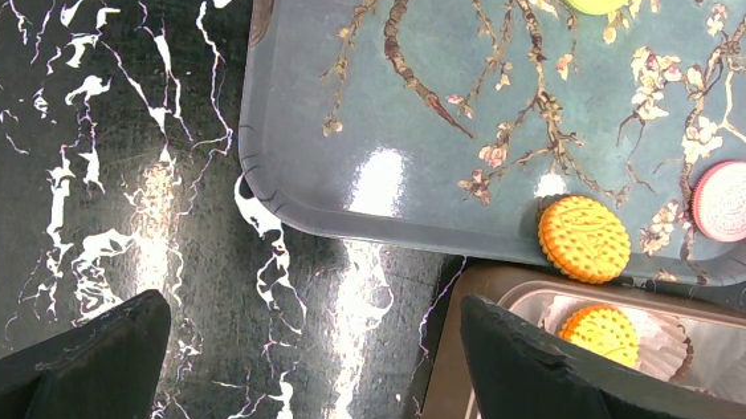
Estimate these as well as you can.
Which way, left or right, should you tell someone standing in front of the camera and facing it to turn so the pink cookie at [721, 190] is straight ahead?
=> left
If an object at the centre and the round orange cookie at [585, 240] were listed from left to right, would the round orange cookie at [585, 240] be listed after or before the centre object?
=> after
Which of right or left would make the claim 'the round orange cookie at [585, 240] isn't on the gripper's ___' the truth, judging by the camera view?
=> left
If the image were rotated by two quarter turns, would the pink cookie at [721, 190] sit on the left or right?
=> left
